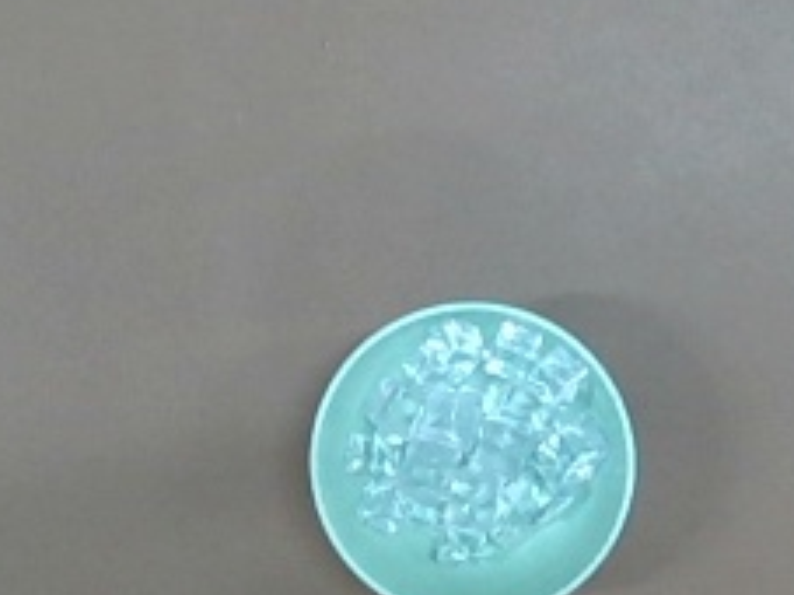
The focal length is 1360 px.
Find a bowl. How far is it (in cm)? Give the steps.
Pixel: (355, 526)
Edges: (309, 463), (634, 463)
Apparent size = 634 − 309 = 325 px
True size ≈ 13.6 cm
Depth = focal length × true size / apparent size = 1360 × 13.6 / 325 = 56.9 cm
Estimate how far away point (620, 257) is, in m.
0.60
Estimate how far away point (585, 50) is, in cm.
59.3
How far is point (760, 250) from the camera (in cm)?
60.1
